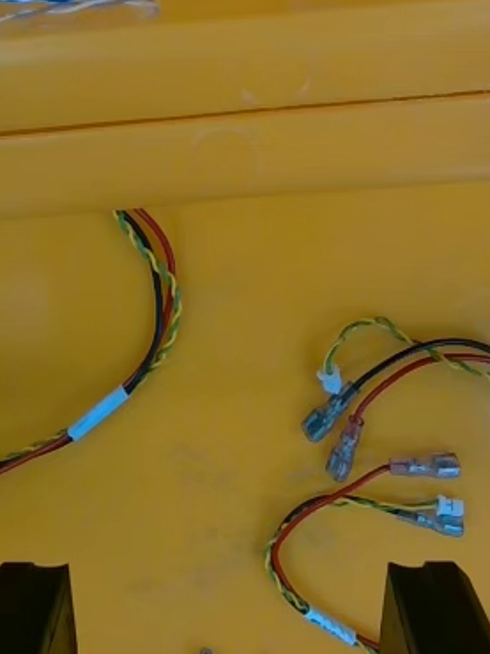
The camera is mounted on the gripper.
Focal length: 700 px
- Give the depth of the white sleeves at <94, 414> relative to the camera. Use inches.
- The estimated depth of the white sleeves at <94, 414> from the camera is 8.4 inches.
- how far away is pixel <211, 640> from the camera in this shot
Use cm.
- From the viewpoint of this photo, pixel <211, 640> is 26.9 centimeters away.
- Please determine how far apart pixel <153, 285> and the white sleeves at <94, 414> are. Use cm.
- The segment joining pixel <153, 285> and the white sleeves at <94, 414> has a length of 4.5 centimeters.
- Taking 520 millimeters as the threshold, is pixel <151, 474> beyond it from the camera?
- nope
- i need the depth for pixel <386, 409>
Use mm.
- In camera coordinates, pixel <386, 409> has a depth of 219 millimeters.
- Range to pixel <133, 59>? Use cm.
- From the viewpoint of this photo, pixel <133, 59> is 10.8 centimeters away.
